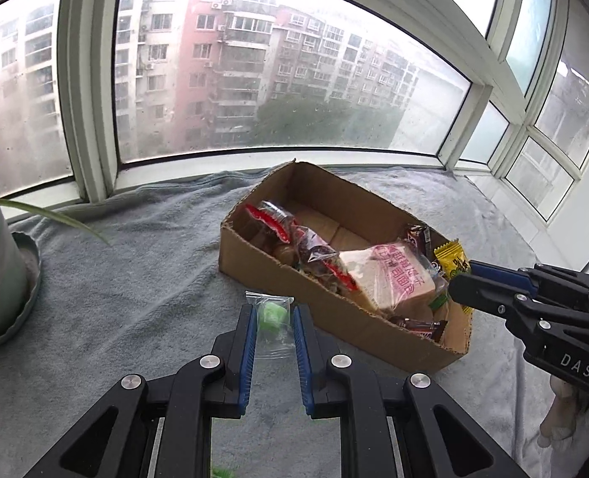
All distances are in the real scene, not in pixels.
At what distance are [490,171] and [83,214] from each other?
155.5 centimetres

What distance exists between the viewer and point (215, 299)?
0.743 ft

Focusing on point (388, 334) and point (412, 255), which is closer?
point (388, 334)

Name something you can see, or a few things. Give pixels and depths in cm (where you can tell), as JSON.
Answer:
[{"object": "grey towel", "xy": [132, 268], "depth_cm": 22.0}, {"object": "clear bag", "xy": [273, 323]}]

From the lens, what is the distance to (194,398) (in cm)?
5.7

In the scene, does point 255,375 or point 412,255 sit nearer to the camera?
point 255,375

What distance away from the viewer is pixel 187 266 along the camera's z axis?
240mm

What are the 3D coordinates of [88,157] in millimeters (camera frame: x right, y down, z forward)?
(-218, -91, 203)

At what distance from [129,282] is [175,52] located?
10.58 inches

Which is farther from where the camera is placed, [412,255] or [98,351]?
[412,255]

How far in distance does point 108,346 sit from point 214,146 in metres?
0.301

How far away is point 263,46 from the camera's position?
0.913 ft

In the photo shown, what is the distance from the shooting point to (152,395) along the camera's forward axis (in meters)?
0.060

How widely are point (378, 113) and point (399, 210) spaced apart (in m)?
0.279

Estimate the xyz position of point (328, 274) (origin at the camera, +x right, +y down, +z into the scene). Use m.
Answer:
(0.030, 0.032, 0.231)

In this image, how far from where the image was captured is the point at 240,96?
1.047ft

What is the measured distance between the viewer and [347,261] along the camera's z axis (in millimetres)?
258

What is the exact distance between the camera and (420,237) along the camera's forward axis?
28.5 cm
